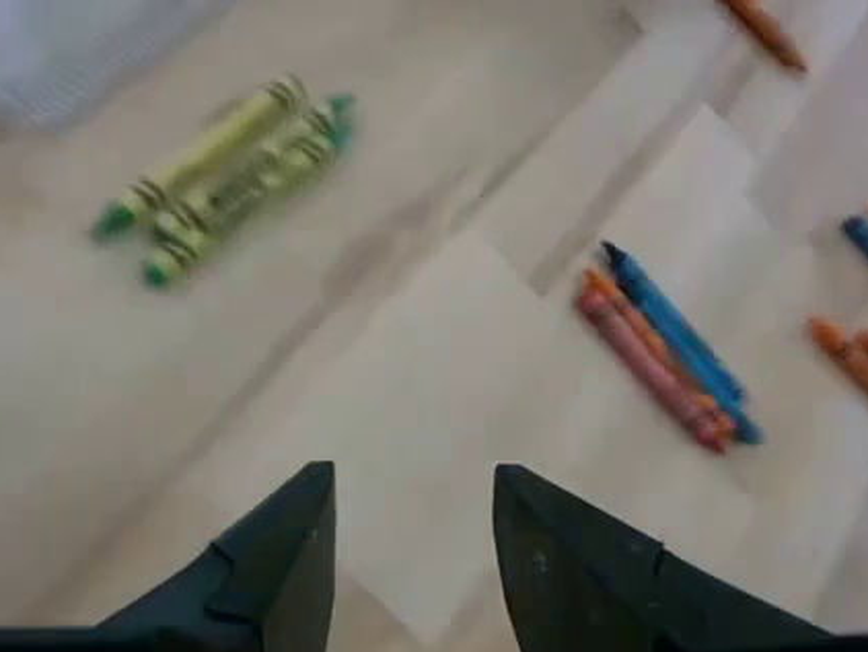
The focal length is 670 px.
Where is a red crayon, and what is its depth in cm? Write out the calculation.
Location: (595, 307)
Opposite edges: (581, 294), (722, 447)
Span in pixels = sqrt((722 - 581)^2 + (447 - 294)^2) = 208 px
Real span: about 8.8 cm
Depth = focal length * real span / span in pixels = 670 * 8.8 / 208 = 28.3 cm
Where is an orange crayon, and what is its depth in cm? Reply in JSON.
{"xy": [838, 348], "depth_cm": 31.6}
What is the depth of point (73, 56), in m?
0.21
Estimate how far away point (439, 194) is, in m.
0.25
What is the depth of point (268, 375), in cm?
21.5
